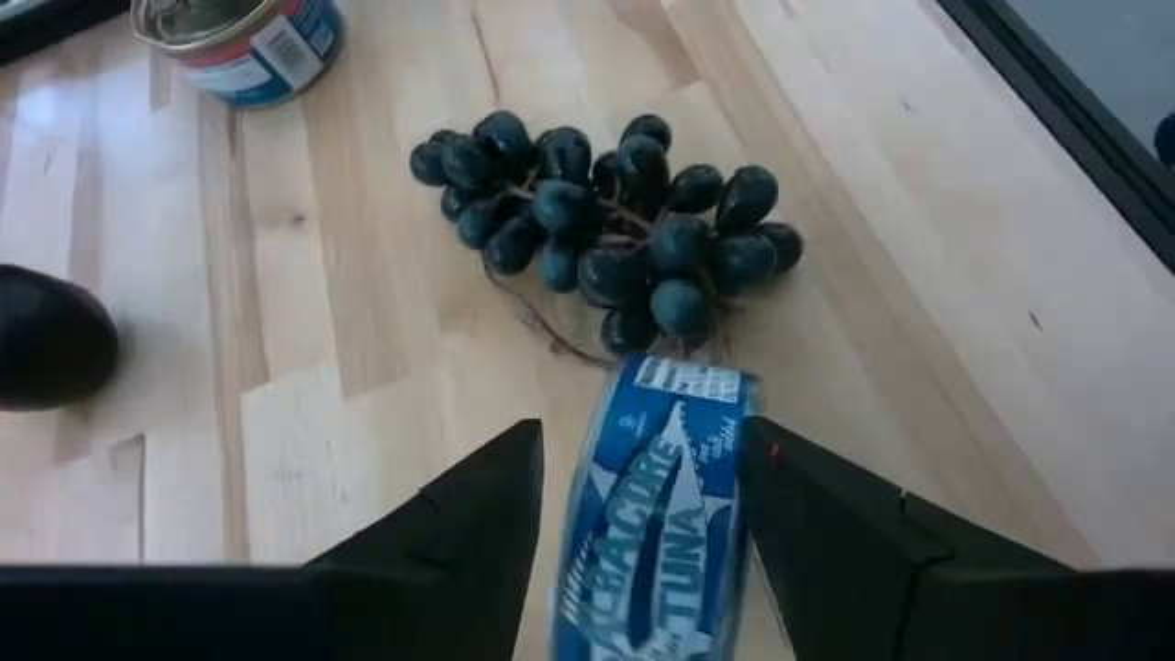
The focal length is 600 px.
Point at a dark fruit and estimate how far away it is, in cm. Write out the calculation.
Position in the image: (44, 340)
Edges: (60, 280), (60, 406)
Size in pixels = 406 − 280 = 126 px
Actual size ≈ 5.1 cm
Depth = focal length × actual size ÷ size in pixels = 600 × 5.1 ÷ 126 = 24.3 cm
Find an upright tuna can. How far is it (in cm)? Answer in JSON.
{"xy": [241, 33], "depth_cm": 26.4}
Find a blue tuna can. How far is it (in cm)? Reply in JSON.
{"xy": [656, 494], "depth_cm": 10.9}
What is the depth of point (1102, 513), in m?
0.163
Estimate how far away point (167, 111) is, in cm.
31.5
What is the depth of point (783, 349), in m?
0.199
